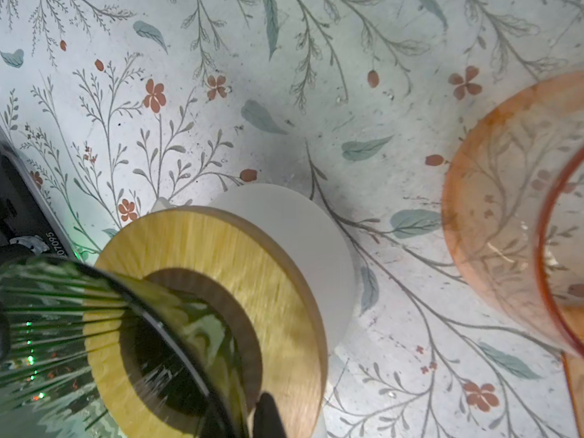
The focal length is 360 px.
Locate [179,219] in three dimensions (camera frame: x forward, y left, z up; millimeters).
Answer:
(125, 41, 0)

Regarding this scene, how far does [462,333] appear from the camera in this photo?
20.2 centimetres

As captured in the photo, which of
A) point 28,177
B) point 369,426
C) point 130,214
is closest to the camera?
point 369,426

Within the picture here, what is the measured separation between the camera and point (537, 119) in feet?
0.585

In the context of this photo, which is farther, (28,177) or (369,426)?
(28,177)

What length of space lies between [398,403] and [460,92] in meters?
0.158

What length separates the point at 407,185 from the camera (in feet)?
0.648

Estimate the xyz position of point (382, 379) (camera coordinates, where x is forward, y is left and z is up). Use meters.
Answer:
(0.216, -0.048, -0.084)

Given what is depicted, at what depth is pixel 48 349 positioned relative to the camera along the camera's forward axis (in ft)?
0.354

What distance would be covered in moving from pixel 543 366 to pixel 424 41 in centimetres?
15.8

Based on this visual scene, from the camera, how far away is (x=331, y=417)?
228 millimetres

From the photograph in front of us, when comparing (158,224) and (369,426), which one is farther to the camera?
(369,426)

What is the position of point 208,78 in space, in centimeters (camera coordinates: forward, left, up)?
(21.7, 5.3, 8.2)

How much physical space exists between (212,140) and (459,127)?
5.33 inches

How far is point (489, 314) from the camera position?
7.76 inches

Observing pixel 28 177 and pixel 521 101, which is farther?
pixel 28 177

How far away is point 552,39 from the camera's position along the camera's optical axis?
173 mm

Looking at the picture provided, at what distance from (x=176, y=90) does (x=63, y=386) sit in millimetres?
170

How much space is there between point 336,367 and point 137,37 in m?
0.232

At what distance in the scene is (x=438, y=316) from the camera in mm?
203

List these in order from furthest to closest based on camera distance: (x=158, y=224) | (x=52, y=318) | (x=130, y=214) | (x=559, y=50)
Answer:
(x=130, y=214)
(x=559, y=50)
(x=158, y=224)
(x=52, y=318)

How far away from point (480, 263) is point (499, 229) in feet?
0.058

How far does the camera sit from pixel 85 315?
10.9 cm
